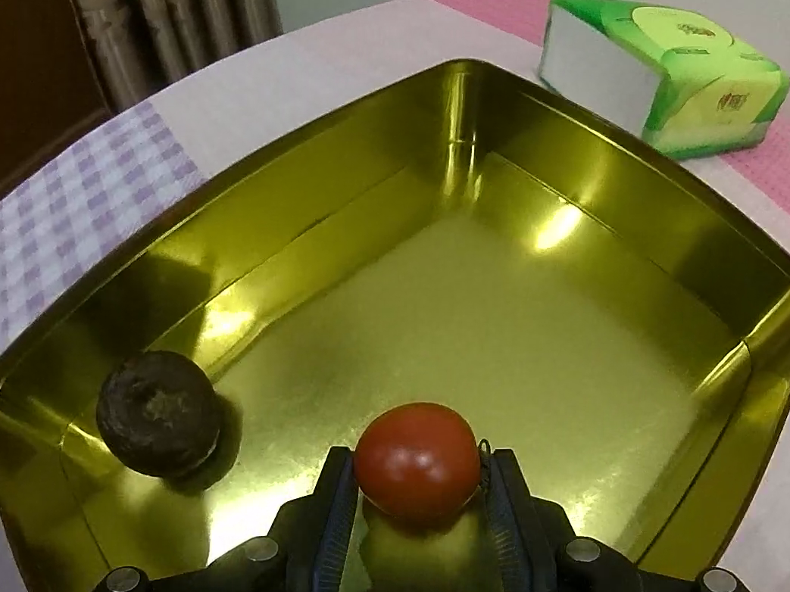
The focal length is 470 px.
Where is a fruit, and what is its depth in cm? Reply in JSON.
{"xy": [414, 457], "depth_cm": 10.7}
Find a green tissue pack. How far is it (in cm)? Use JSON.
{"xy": [658, 71], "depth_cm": 16.9}
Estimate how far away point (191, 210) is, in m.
0.14
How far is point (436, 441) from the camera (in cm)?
10.8
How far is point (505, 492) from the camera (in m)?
0.10
